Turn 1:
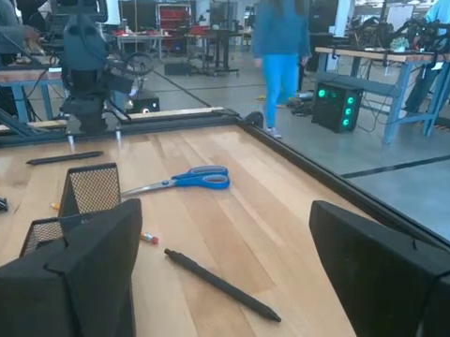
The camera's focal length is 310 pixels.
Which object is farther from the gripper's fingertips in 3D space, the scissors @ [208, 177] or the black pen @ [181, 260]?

the scissors

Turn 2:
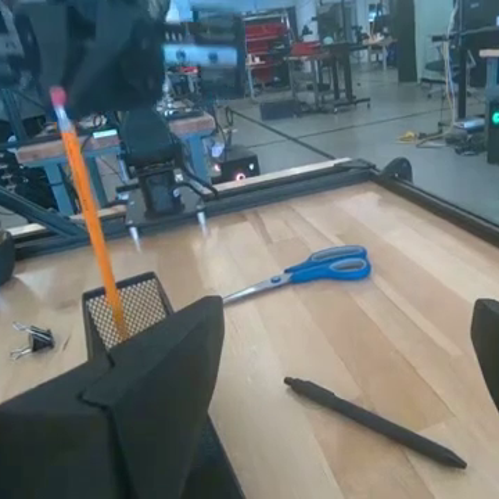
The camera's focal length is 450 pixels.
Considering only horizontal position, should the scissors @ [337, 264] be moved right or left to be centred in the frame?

left

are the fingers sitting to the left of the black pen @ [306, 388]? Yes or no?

no

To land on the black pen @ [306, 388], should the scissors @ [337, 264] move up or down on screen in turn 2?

down

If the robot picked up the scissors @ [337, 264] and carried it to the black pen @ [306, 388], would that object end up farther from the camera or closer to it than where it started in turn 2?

closer

